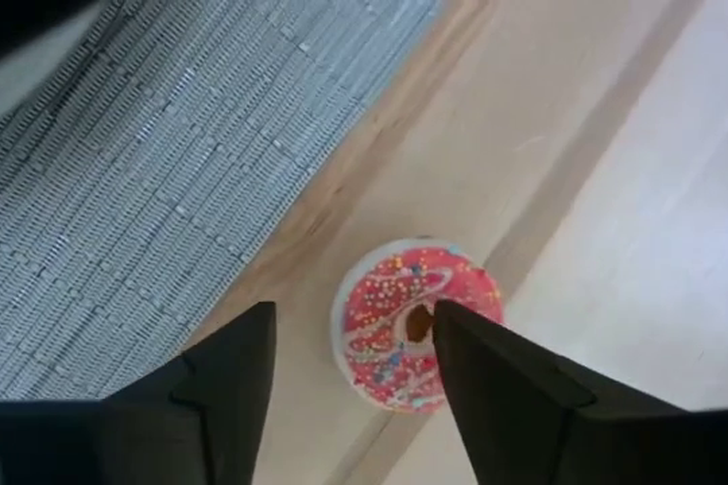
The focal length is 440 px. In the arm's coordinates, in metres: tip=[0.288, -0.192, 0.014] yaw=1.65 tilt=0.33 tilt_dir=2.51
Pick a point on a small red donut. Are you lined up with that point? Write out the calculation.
Small red donut: at (414, 324)
Where the gripper would land: (354, 319)
Gap right in the image ≈ 0.016 m
Gap up in the image ≈ -0.001 m
Image right, in the arm's axes = (cos(yaw), sin(yaw)) = (cos(1.65), sin(1.65)) = (-0.079, 0.997)
Image up, in the arm's axes = (-sin(yaw), cos(yaw)) = (-0.997, -0.079)
Move = gap right × image right + gap up × image up = 0.016 × (-0.079, 0.997) + (-0.001) × (-0.997, -0.079) = (0.000, 0.016) m
New position = tip + move = (0.288, -0.192) + (0.000, 0.016) = (0.288, -0.176) m
Length of the move = √(0.000² + 0.016²) = 0.016 m
Lined up (within 0.02 m)? 0.016 < 0.02, so yes
